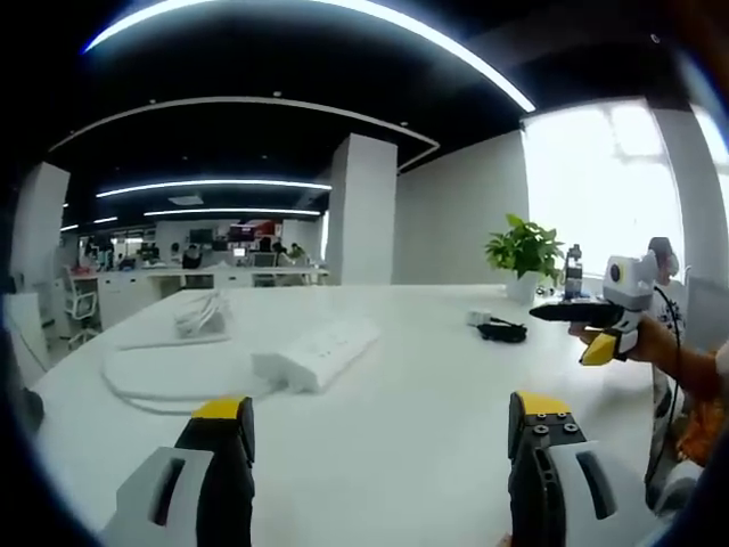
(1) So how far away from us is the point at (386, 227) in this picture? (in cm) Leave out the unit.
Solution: 333.4
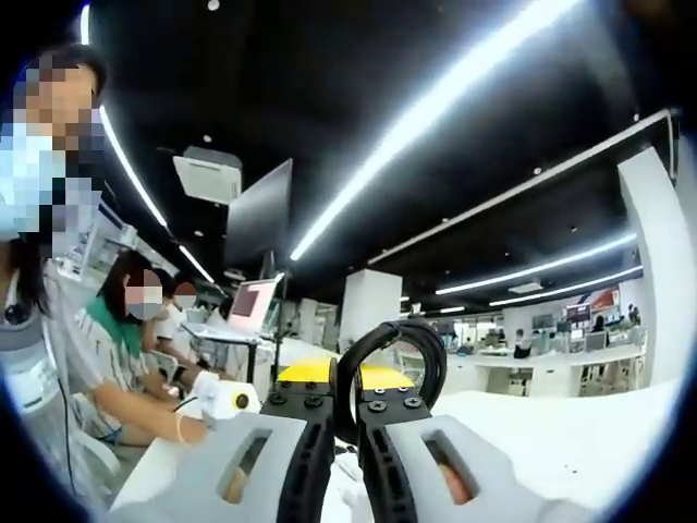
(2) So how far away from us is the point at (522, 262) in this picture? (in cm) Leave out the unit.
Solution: 379.4
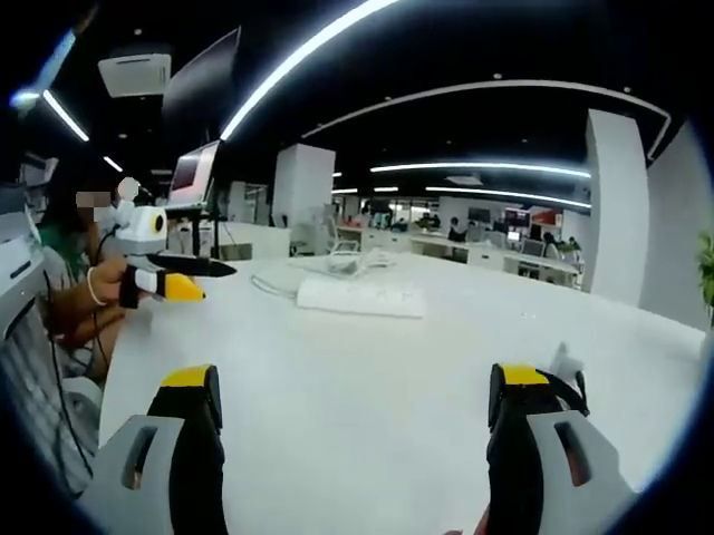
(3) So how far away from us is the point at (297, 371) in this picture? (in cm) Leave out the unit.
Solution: 21.4
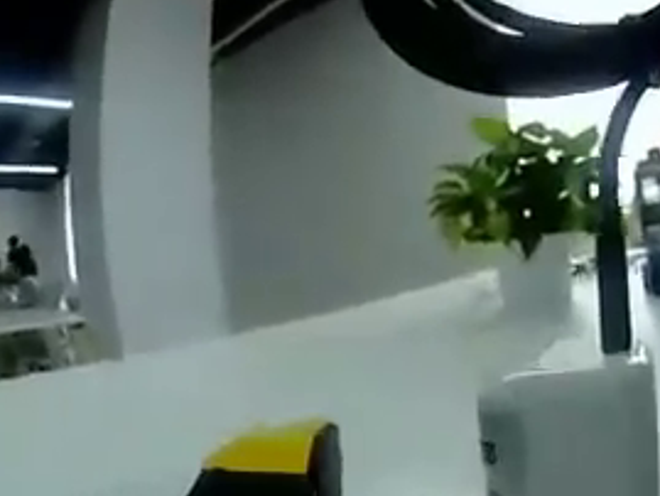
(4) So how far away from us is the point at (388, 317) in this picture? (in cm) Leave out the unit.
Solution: 108.0
